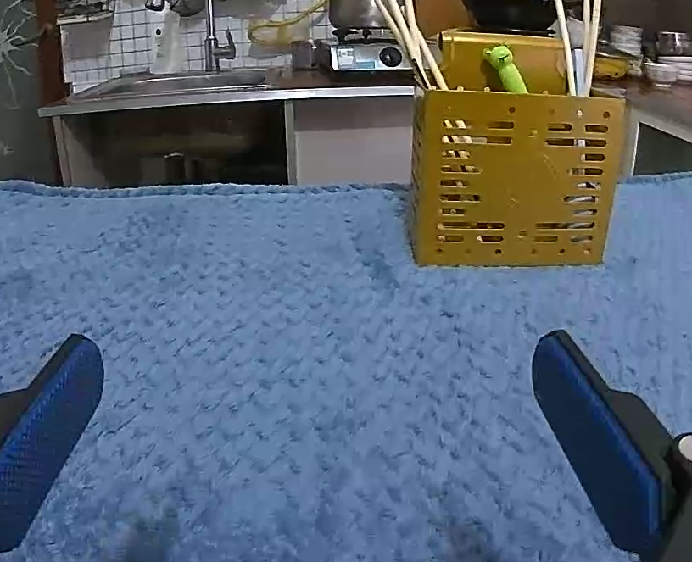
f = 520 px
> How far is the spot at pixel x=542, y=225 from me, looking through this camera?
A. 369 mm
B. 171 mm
A
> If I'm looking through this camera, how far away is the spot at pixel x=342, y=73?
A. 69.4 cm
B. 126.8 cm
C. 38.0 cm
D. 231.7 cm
B
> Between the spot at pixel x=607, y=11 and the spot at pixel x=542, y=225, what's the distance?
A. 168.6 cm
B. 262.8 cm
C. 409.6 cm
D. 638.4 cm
A
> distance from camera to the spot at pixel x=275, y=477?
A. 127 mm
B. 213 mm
B
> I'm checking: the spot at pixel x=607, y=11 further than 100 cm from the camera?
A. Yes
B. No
A
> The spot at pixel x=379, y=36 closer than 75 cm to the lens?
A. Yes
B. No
B
